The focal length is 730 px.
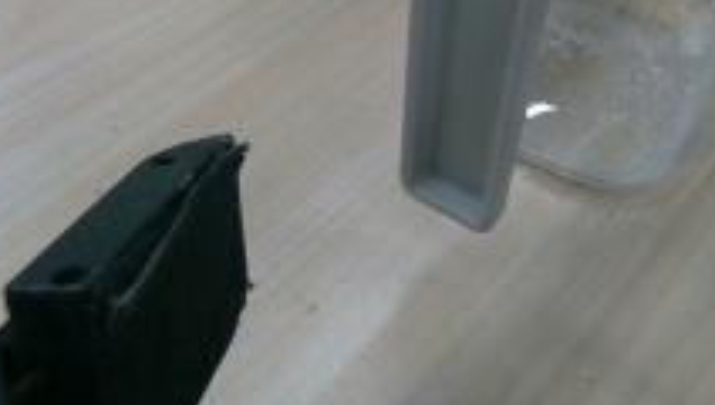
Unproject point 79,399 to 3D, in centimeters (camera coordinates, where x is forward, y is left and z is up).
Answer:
(7.2, 2.4, -1.7)

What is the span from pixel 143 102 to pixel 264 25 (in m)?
0.043

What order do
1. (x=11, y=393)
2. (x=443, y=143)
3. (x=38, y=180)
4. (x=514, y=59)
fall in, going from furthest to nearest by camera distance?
(x=38, y=180) > (x=443, y=143) > (x=514, y=59) > (x=11, y=393)

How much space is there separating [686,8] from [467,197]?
5.6 cm

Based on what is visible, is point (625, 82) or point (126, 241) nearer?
point (126, 241)

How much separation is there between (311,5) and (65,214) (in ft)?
0.307

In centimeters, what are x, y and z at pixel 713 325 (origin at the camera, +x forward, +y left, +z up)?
(15.5, -7.8, -2.7)

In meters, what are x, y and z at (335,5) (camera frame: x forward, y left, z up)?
(0.227, 0.006, 0.062)

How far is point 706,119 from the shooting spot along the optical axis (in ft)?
0.613

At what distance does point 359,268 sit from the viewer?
0.565 ft

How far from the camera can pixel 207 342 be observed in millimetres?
91

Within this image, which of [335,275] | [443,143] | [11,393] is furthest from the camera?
[335,275]

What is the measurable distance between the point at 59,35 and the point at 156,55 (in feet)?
0.103

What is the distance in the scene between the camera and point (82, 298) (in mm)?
68

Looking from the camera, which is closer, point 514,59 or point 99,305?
point 99,305

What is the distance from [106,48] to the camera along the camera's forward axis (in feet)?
0.721

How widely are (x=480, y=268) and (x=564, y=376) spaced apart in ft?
0.101

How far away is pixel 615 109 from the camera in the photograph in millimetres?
159

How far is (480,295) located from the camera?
0.542ft

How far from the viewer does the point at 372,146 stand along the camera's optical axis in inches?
7.59

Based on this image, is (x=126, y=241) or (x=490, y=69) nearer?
(x=126, y=241)

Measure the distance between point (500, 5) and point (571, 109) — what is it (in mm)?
57

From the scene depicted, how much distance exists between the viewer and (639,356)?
0.502ft
